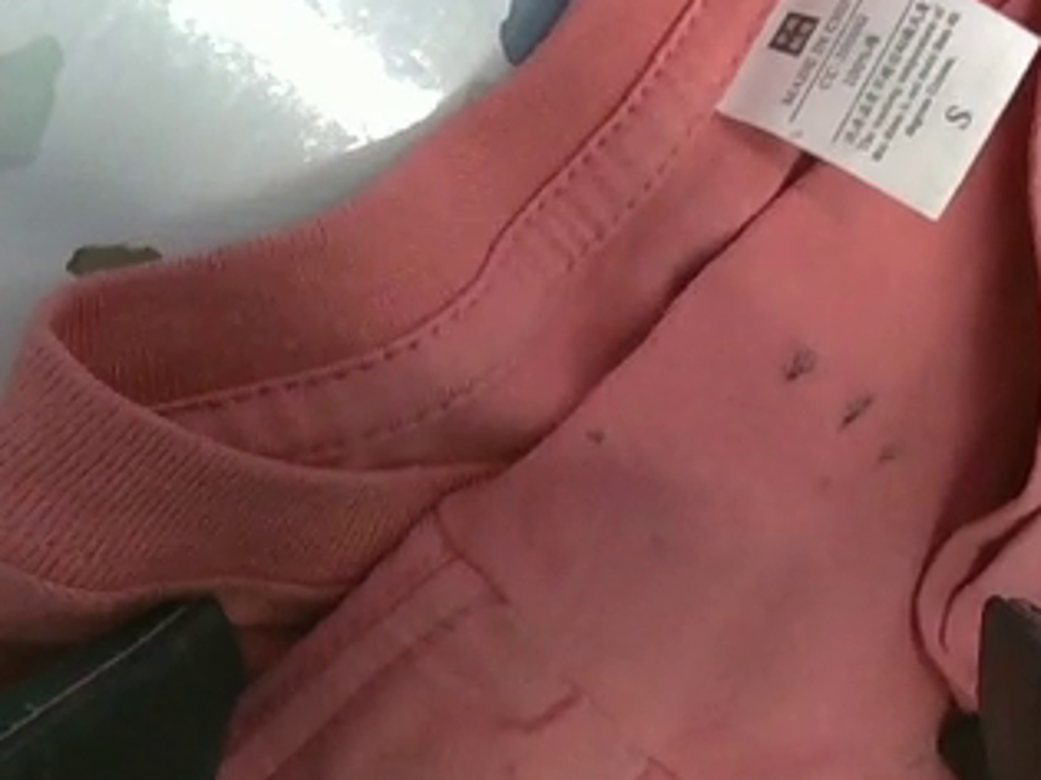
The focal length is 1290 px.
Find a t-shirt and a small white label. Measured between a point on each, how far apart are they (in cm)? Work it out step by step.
T-shirt: pixel (606, 467), depth: about 17.2 cm
Small white label: pixel (880, 67), depth: about 15.8 cm
Difference across the image: about 6.0 cm
Depth difference = 17.2 - 15.8 = 1.4 cm
Total distance = sqrt(difference across the image^2 + depth difference^2) = sqrt(6.0^2 + 1.4^2) = 6.2 cm
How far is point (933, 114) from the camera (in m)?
0.15
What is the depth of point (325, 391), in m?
0.15
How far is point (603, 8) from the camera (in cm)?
15.2
